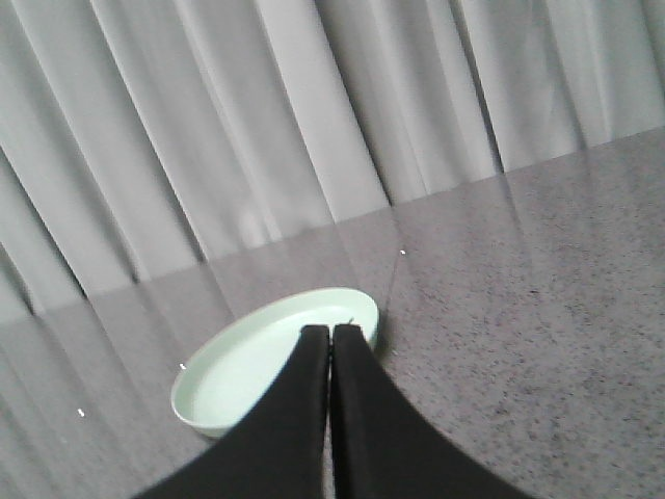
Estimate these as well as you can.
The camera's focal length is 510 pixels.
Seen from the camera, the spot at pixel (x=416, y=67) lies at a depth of 74.3 cm.
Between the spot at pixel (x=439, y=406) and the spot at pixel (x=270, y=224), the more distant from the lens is the spot at pixel (x=270, y=224).
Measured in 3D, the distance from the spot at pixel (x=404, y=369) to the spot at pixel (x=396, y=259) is 21.3 cm.
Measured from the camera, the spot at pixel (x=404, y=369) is 37.2 cm away.
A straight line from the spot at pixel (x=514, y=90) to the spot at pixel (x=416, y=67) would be 14.3 cm long.
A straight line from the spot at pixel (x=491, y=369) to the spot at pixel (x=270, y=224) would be 52.0 cm long.
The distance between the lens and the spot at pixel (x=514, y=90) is 73.3 cm.
